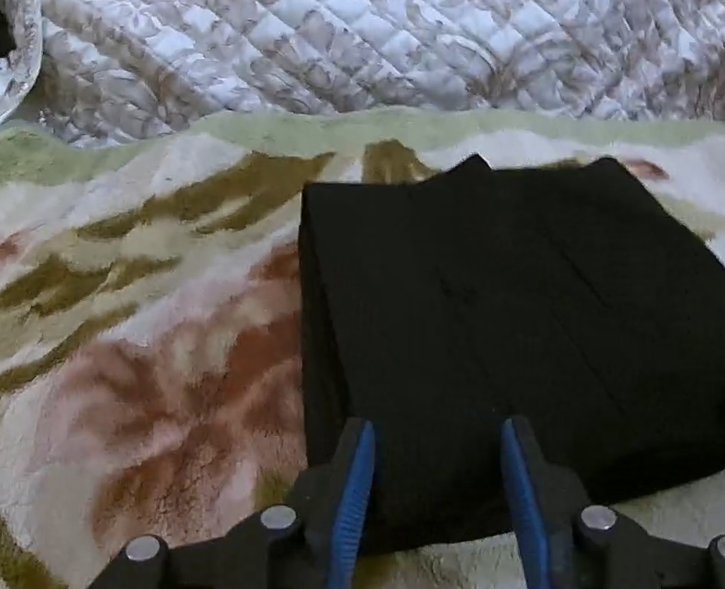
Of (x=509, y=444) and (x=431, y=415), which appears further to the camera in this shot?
(x=431, y=415)

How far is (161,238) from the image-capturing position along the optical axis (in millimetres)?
257

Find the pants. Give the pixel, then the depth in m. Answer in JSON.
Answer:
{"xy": [515, 334], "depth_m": 0.164}

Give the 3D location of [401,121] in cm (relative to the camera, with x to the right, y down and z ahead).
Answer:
(2.8, -14.1, 35.5)

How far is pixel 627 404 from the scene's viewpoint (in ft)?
0.437

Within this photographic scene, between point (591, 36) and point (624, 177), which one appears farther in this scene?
point (591, 36)

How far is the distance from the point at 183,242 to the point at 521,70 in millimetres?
333

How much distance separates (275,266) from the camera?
250mm

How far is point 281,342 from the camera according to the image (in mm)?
201

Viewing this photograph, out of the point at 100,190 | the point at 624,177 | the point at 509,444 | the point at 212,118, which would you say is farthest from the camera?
the point at 212,118

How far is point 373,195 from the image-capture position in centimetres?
22.0

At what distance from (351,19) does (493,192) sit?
239 mm

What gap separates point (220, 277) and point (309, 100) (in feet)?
0.743

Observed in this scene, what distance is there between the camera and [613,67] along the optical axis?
0.382 m

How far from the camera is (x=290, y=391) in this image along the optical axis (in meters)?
0.179

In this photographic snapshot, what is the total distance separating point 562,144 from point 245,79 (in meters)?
0.283

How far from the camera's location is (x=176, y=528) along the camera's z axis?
0.484 ft

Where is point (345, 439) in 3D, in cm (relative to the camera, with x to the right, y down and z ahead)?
(-0.5, 3.5, 10.8)
